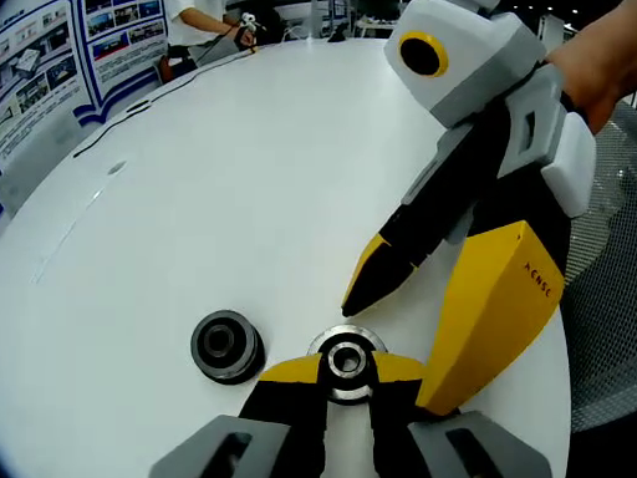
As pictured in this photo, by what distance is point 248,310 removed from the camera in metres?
0.17

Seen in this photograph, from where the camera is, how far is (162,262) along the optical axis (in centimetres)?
20.3

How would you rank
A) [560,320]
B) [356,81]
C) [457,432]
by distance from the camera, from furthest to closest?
[356,81]
[560,320]
[457,432]

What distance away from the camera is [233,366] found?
12.5 cm

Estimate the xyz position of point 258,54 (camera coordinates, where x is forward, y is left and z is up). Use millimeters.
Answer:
(1009, 308, 873)

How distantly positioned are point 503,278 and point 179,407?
17.8 centimetres

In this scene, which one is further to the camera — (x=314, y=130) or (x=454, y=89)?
(x=314, y=130)

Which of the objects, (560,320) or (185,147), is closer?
(560,320)

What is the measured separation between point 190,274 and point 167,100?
726 mm

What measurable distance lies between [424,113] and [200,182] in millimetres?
335

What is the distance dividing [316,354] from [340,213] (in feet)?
0.43

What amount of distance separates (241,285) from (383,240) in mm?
106

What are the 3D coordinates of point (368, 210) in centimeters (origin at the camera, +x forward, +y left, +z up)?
(21.9, -4.2, 2.4)

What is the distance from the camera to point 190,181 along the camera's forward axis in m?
0.28

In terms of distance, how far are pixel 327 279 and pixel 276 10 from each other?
2.72 meters

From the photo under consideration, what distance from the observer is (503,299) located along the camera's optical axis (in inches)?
1.85

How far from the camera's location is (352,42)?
1.04 meters

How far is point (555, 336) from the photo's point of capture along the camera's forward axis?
0.390 feet

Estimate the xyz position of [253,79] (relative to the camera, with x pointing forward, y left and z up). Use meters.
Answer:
(0.604, 0.185, 0.428)

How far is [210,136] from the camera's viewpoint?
0.36m

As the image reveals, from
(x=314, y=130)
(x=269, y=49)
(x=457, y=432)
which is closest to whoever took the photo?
(x=457, y=432)

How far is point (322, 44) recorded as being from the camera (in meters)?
1.04

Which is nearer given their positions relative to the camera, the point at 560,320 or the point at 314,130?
the point at 560,320
